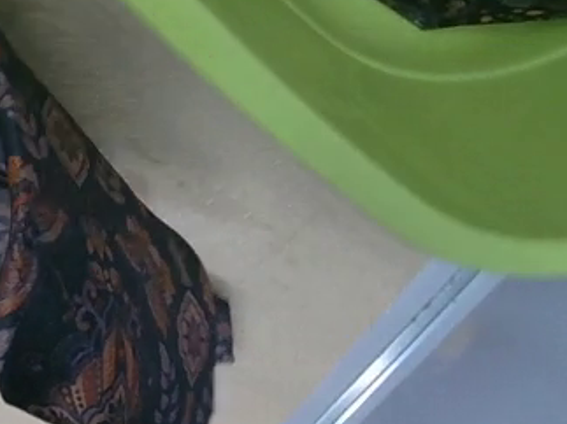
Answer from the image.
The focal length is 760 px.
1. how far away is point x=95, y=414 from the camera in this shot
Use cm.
12.9
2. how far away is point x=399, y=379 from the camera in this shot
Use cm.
30.7
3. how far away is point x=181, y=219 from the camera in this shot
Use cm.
22.7
